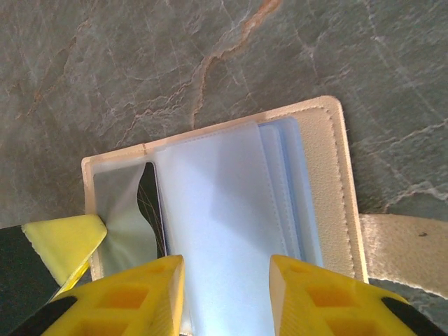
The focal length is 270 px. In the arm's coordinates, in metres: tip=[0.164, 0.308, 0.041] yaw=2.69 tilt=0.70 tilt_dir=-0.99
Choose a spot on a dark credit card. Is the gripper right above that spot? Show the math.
Dark credit card: at (150, 206)
Spot straight below the gripper: (256, 249)
Gap right in the image ≈ -0.063 m
Gap up in the image ≈ 0.007 m
Image right, in the arm's axes = (cos(yaw), sin(yaw)) = (cos(2.69), sin(2.69)) = (-0.900, 0.436)
Image up, in the arm's axes = (-sin(yaw), cos(yaw)) = (-0.436, -0.900)
Move = gap right × image right + gap up × image up = -0.063 × (-0.900, 0.436) + 0.007 × (-0.436, -0.900) = (0.054, -0.034) m
Goal = tip + move = (0.164, 0.308) + (0.054, -0.034) = (0.218, 0.274) m
Length of the move = √(0.054² + (-0.034)²) = 0.064 m
Lined up (within 0.02 m)? 0.064 ≥ 0.02, so no
